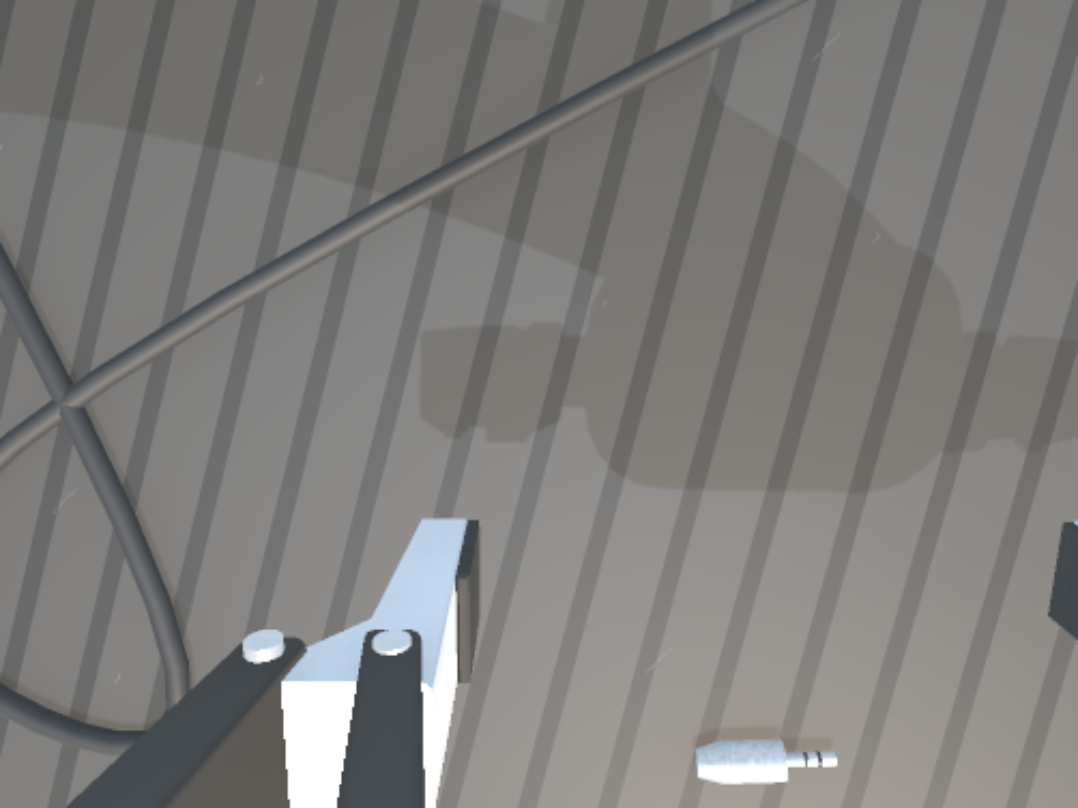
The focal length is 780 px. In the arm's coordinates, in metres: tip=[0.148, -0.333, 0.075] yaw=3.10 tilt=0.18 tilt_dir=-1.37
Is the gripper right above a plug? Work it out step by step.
Plug: at (752, 761)
Where the gripper would land: (700, 486)
Offset right in the image ~ 0.013 m
Offset up in the image ~ -0.069 m
Image right, in the arm's axes = (cos(yaw), sin(yaw)) = (cos(3.10), sin(3.10)) = (-0.999, 0.042)
Image up, in the arm's axes = (-sin(yaw), cos(yaw)) = (-0.042, -0.999)
Move = offset right * image right + offset up * image up = 0.013 * (-0.999, 0.042) + (-0.069) * (-0.042, -0.999) = (-0.010, 0.069) m
New position = tip + move = (0.148, -0.333) + (-0.010, 0.069) = (0.138, -0.264) m
Length of the move = sqrt((-0.010)**2 + 0.069**2) = 0.070 m
Lined up (within 0.02 m)? 0.070 >= 0.02, so no
